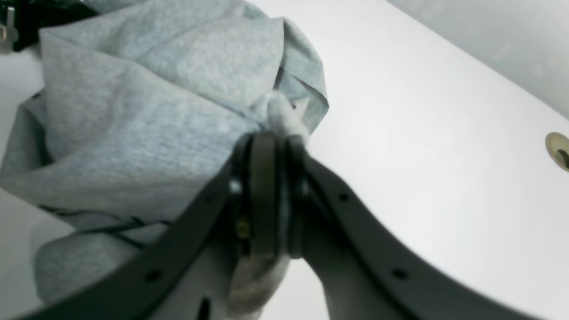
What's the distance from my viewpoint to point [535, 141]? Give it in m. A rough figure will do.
0.45 m
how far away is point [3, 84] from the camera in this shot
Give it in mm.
284 mm
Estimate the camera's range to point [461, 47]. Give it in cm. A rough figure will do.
53 cm
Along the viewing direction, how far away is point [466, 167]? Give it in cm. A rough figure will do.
39 cm
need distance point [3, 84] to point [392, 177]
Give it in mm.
422 mm
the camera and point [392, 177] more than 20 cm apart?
Yes
